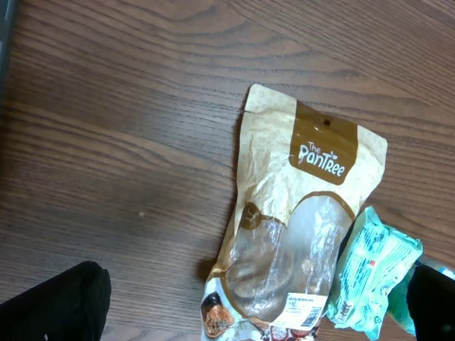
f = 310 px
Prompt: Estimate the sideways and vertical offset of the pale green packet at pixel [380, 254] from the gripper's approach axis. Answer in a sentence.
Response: Move 5 inches to the right and 5 inches down.

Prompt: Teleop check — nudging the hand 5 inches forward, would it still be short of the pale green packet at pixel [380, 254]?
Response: Yes

